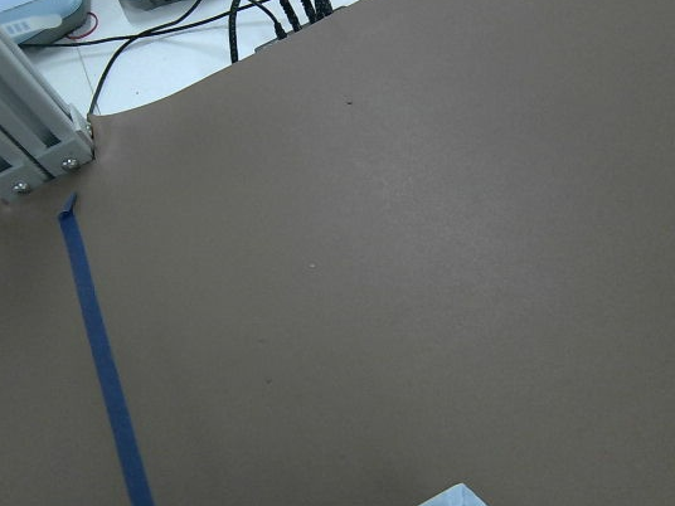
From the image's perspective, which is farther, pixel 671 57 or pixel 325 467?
pixel 671 57

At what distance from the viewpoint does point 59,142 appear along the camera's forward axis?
1.148ft

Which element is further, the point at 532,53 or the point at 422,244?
the point at 532,53

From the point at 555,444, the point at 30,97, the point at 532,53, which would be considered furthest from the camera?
the point at 532,53

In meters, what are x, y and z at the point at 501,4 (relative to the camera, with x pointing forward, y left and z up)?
(0.373, -0.106, 0.160)

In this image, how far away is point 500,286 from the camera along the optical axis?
0.283 meters

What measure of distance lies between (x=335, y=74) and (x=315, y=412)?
0.213 metres

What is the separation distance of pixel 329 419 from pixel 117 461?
10.3cm

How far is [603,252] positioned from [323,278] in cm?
13.8

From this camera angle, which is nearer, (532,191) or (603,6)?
(532,191)

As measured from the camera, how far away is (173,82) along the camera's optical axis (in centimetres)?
55.5

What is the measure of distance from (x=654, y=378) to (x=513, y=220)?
97 mm

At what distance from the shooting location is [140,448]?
0.911 ft

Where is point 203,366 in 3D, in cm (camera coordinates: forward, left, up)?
(29.2, 6.7, -5.7)

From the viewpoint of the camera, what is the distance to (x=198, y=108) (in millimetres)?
380

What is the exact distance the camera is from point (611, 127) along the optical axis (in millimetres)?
314

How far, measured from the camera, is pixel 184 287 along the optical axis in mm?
317

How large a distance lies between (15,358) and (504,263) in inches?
10.35

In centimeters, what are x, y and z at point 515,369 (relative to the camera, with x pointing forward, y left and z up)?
(26.3, -8.0, -5.2)

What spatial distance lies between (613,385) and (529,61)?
0.196 meters

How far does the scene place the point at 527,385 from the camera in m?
0.259

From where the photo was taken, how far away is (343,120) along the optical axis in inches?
13.88

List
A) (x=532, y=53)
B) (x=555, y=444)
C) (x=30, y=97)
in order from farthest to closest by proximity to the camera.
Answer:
1. (x=532, y=53)
2. (x=30, y=97)
3. (x=555, y=444)
